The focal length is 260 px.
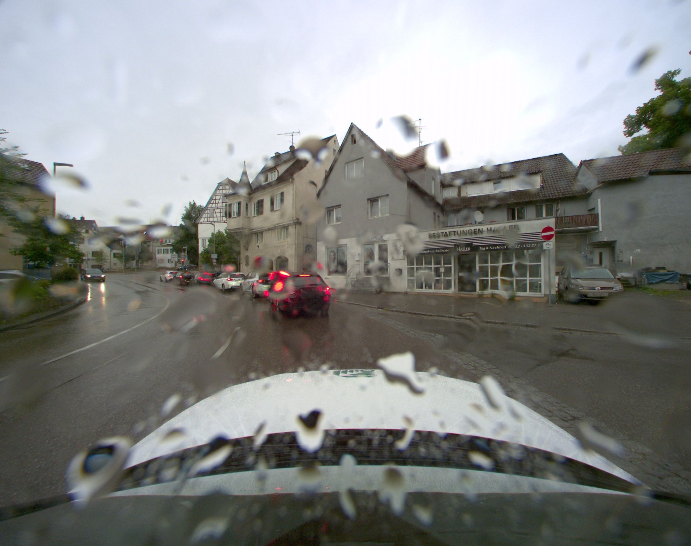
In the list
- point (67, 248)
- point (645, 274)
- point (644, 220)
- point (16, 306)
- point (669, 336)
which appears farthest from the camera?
point (644, 220)

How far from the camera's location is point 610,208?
58.4 feet

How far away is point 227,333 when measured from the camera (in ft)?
21.7

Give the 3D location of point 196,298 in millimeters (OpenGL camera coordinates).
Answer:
(-8926, -1541, -15023)

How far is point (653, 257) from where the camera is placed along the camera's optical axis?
16.8 meters

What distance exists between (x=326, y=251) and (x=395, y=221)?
6.14 m

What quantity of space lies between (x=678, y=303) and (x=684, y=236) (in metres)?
9.60

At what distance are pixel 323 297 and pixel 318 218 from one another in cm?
1298

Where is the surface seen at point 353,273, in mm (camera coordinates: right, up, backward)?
(189, -168, -18140)

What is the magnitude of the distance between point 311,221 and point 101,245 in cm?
7156

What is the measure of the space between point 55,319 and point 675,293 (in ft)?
91.4

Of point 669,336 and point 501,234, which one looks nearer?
point 669,336

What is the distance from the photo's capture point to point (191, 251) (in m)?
68.5

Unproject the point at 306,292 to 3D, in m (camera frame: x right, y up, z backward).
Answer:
(-1.41, -0.67, -8.25)

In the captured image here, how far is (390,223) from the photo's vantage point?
16.5 metres

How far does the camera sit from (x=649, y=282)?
1501cm

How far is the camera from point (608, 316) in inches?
332

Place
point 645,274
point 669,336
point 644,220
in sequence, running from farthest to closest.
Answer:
point 644,220 → point 645,274 → point 669,336

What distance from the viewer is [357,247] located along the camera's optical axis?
707 inches

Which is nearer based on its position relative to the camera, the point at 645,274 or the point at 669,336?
the point at 669,336

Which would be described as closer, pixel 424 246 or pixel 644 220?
pixel 424 246

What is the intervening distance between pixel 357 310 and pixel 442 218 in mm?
16618

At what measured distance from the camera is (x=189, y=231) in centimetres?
6978
